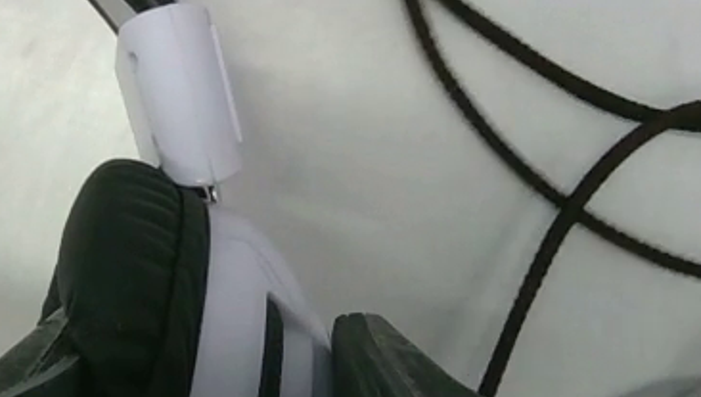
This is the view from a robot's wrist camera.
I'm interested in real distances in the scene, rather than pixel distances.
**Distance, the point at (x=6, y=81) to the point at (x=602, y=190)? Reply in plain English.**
A straight line from the point at (x=6, y=81) to the point at (x=602, y=190) would be 6.4 inches long.

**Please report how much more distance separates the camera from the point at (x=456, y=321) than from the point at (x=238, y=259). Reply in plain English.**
Relative to the point at (x=238, y=259), the point at (x=456, y=321) is further back by 4.1 inches.

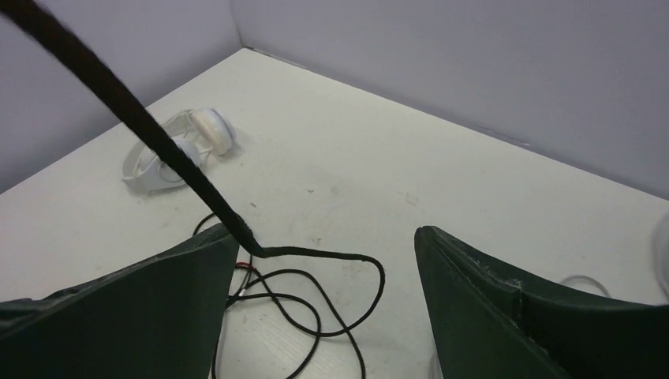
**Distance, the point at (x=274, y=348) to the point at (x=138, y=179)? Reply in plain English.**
A straight line from the point at (x=274, y=348) to the point at (x=138, y=179) would be 13.4 inches long.

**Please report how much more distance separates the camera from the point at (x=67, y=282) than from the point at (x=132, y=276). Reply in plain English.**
Relative to the point at (x=132, y=276), the point at (x=67, y=282) is further back by 15.3 inches.

